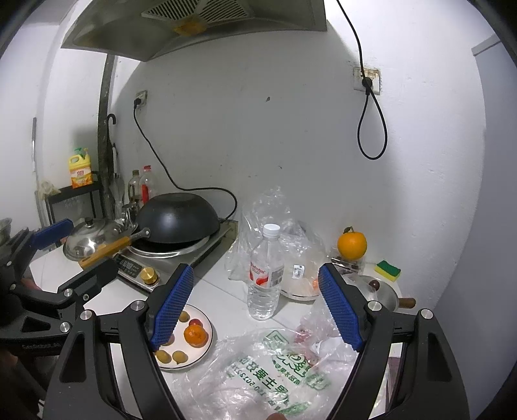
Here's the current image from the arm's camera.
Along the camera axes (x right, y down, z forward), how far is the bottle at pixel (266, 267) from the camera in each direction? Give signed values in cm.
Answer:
(2.0, 10.6, 36.1)
